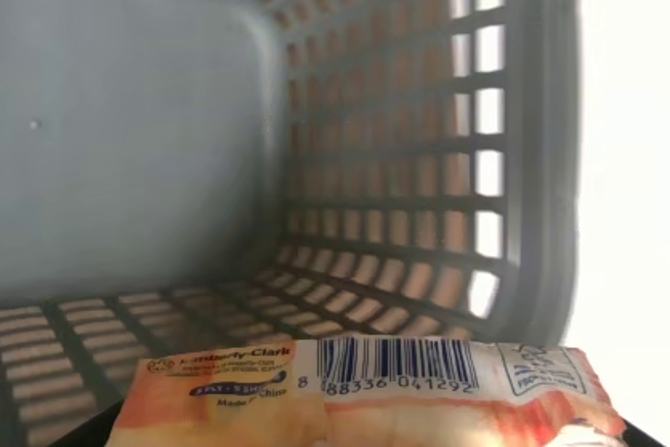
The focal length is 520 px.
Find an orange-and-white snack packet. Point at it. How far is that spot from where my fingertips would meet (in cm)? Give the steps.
Where the fingertips would meet: at (347, 411), depth ≈ 9.5 cm
Orange-and-white snack packet: at (343, 425), depth ≈ 7.0 cm
Ahead = object depth - fingertip depth = 7.0 - 9.5 = -2.5 cm
Right of the fingertips ≈ 0.0 cm
Down from the fingertips ≈ -0.7 cm
Distance = √(ahead² + right² + down²) = √((-2.5)² + 0.0² + (-0.7)²) = 2.6 cm
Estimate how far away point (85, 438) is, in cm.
7.0
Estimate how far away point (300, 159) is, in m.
0.427
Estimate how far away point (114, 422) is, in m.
0.075
